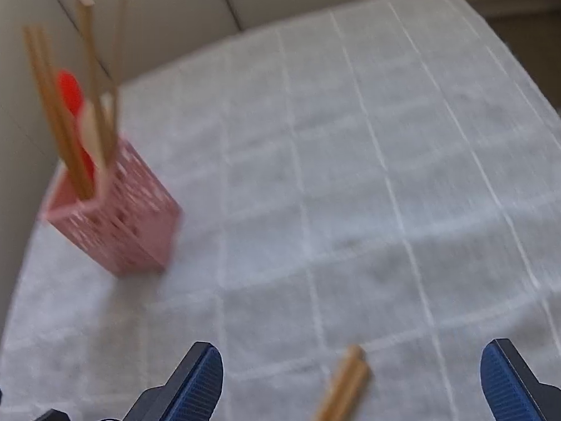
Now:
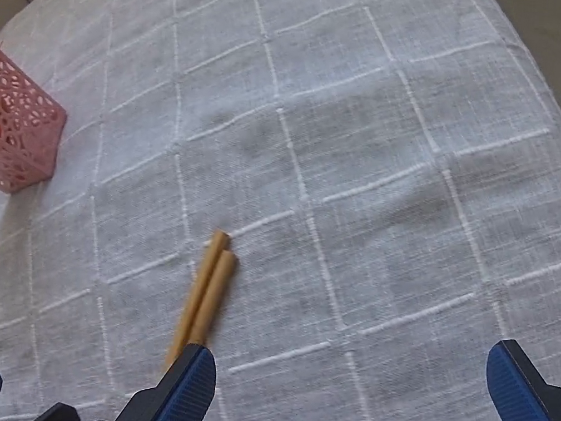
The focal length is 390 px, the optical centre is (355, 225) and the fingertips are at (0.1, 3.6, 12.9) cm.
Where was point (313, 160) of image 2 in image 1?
[437, 290]
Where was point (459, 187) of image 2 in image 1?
[555, 316]
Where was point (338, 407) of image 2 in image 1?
out of view
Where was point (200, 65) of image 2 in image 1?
[324, 190]
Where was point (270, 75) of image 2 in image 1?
[393, 208]
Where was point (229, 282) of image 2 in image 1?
[362, 389]
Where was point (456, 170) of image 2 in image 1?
[553, 303]
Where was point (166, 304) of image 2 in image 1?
[297, 403]
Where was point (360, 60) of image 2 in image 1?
[471, 202]
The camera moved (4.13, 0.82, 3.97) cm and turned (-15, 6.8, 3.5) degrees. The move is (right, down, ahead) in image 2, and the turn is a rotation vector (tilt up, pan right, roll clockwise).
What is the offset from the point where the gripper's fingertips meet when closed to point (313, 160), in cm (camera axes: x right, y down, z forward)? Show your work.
Same point in image 1: (437, 290)
Lens distortion: small
Corrected for the turn = (437, 290) rotated by (15, -6.8, -3.5) degrees = (390, 183)
Disparity in x = 390 - 313 = 77 px
Pixels from centre = 390 - 355 = 35 px
Depth = (focal length * move right - pixels from centre * move ahead) / disparity = (390 * 4.13 - 35 * 3.97) / 77 = (1610.7 - 138.95) / 77 = 1471.75 / 77 = 19.1 cm
Right of the camera = (x - centre x) * depth / focal length = (313 - 355) * 19.1 / 390 = -2.1 cm
Down from the camera = (y - centre y) * depth / focal length = (160 - 225) * 19.1 / 390 = -3.2 cm
From the fingertips = (right, down, depth) - fingertips = (-2.1, -3.2, 19.1) - (0.1, 3.6, 12.9) = (-2.2, -6.8, 6.2) cm
Is that point where the fingertips would close? no
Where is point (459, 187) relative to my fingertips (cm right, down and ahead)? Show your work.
Same point in image 1: (555, 316)
Lens distortion: too large to triangulate
Estimated depth ≈ 16.6 cm
Right of the camera ≈ 4.6 cm
Down from the camera ≈ -1.7 cm
From the fingertips = (right, down, depth) - fingertips = (4.6, -1.7, 16.6) - (0.1, 3.6, 12.9) = (4.5, -5.3, 3.7) cm
Is that point where the fingertips would close? no
